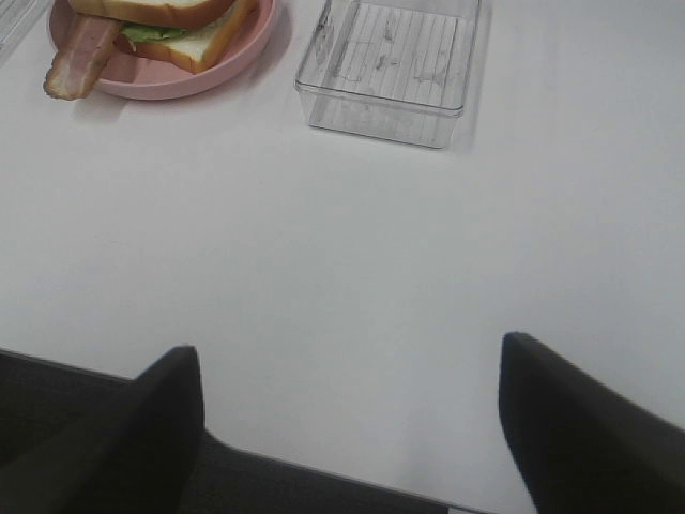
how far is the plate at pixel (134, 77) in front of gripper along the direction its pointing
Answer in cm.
40.1 cm
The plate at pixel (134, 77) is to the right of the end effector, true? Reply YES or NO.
NO
